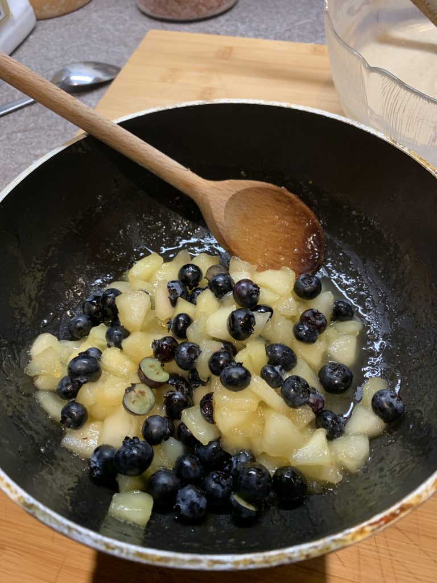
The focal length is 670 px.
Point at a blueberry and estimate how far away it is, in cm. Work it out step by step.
Position in the image: (190, 504)
Endpoints: (189, 524), (192, 484)
Apparent size = sqrt((192 - 189)^2 + (524 - 484)^2) = 40 px
Actual size: about 1.5 cm
Depth = focal length * actual size / apparent size = 670 * 1.5 / 40 = 25.1 cm
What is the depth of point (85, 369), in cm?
28.1
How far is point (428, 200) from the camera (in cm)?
29.0
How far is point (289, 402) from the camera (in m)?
0.27
